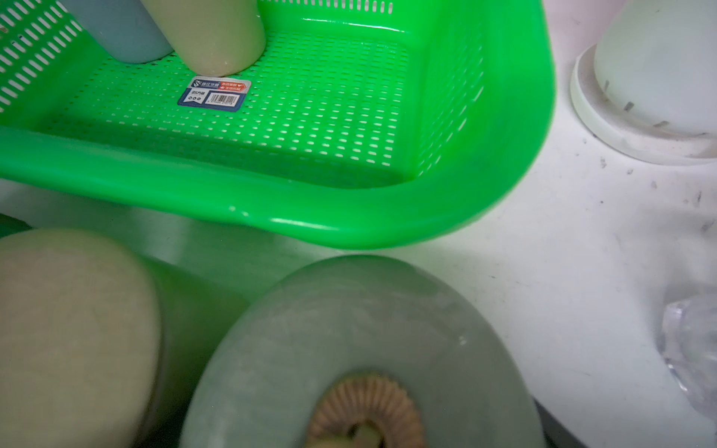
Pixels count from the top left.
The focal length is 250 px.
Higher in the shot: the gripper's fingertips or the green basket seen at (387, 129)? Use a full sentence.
In the shot, the green basket seen at (387, 129) appears higher than the gripper's fingertips.
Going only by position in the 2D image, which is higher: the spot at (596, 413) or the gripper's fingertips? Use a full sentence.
The gripper's fingertips are higher in the 2D image.
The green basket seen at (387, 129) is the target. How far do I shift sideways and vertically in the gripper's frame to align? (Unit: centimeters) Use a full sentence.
The alignment correction needed for the green basket seen at (387, 129) in the gripper's frame is 2.0 centimeters to the right and 6.0 centimeters up.
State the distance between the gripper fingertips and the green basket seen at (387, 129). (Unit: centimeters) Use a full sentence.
Right now, the green basket is 15.4 centimeters from the gripper tips.
